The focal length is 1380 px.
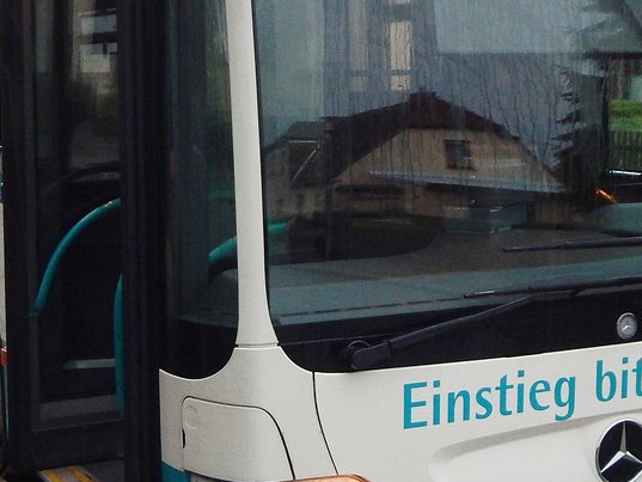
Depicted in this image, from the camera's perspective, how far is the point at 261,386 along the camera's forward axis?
11.1 feet

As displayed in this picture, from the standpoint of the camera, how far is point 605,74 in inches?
147

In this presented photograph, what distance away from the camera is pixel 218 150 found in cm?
343

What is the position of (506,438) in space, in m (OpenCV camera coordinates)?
(0.49, 0.52, 3.69)

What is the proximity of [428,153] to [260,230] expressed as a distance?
1.59 ft

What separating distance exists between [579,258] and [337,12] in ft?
3.07

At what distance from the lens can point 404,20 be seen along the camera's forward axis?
350cm

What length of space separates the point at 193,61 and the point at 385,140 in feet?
1.72

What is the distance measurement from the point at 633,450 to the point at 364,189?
1117 mm

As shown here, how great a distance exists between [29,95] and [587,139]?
2062mm

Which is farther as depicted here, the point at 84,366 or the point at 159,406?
the point at 84,366

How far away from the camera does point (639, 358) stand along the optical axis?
3839 millimetres

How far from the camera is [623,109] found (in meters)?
3.78

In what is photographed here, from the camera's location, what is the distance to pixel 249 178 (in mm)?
3391

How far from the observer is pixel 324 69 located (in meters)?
3.44

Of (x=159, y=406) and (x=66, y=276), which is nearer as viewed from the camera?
(x=159, y=406)

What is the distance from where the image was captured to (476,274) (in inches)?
141

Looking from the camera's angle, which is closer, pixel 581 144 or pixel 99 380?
pixel 581 144

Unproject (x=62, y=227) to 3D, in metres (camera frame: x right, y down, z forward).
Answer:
(-0.94, -0.05, 5.05)

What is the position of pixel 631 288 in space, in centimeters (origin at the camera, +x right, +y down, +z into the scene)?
(85, 13, 379)

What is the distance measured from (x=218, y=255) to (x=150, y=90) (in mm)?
492
